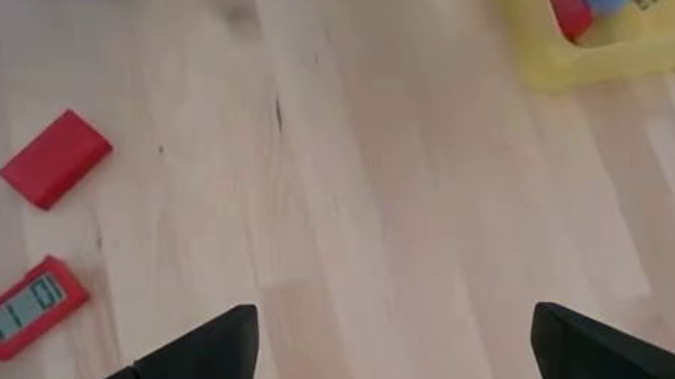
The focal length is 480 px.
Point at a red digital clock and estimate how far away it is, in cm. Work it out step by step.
Pixel: (14, 319)
Opposite edges: (10, 287), (43, 333)
Size in pixels = √((43 − 10)² + (333 − 287)²) = 57 px
Actual size ≈ 3.6 cm
Depth = focal length × actual size / size in pixels = 480 × 3.6 / 57 = 30.3 cm
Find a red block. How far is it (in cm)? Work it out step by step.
Pixel: (67, 148)
Opposite edges: (20, 192), (91, 126)
Size in pixels = √((91 − 20)² + (192 − 126)²) = 97 px
Actual size ≈ 6.1 cm
Depth = focal length × actual size / size in pixels = 480 × 6.1 / 97 = 30.2 cm
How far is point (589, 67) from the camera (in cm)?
35.6
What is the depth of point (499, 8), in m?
0.40
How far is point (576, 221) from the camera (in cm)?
36.5
